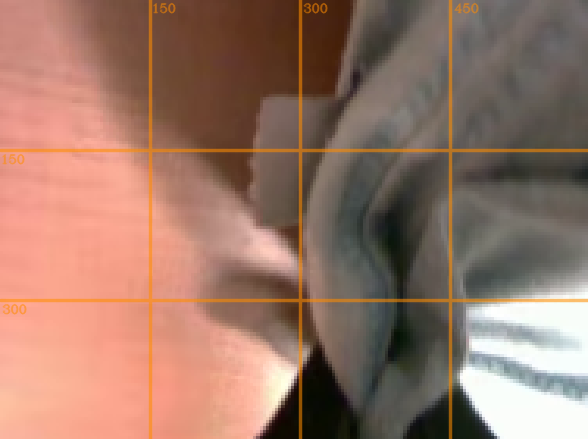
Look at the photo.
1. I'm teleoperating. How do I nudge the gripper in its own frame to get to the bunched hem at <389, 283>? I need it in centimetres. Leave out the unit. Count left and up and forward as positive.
(-0.3, +1.1, +0.2)
